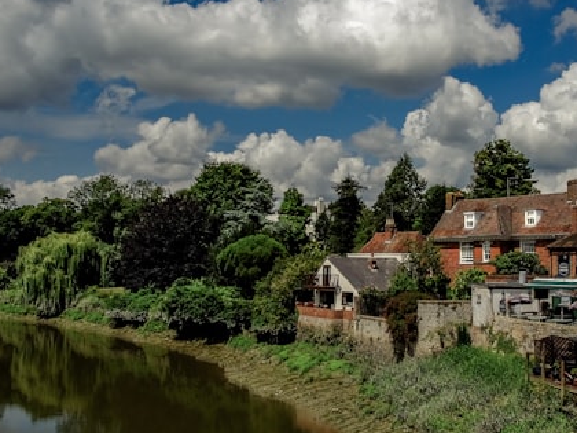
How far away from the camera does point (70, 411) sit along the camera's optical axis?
36.4m

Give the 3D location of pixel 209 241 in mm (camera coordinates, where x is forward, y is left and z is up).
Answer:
(64830, 6569, -2069)

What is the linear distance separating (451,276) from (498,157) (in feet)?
77.8

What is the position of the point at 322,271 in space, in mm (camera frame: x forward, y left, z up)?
(46081, -2187, -3390)

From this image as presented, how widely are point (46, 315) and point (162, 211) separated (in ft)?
52.5

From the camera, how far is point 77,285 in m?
69.2

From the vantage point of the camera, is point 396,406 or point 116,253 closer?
point 396,406

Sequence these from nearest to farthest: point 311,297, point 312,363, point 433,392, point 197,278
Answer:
point 433,392 < point 312,363 < point 311,297 < point 197,278

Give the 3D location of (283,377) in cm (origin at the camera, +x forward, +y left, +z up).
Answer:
(4066, 13, -863)

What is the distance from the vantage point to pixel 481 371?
29564 millimetres

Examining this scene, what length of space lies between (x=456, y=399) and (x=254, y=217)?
43.5 m

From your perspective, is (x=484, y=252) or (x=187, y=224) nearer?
(x=484, y=252)

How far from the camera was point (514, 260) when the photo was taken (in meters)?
41.2

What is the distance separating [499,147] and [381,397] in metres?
41.4

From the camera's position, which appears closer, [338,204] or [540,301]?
[540,301]

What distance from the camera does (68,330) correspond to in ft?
209

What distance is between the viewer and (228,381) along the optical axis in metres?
42.2

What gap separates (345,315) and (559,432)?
2089cm

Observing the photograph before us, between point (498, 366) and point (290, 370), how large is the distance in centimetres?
1480

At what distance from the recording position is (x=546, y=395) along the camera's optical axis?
2488 centimetres

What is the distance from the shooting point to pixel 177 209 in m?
62.5

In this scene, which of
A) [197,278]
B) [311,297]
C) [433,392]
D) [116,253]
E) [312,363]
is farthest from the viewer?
[116,253]

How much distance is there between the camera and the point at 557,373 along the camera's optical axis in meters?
26.4
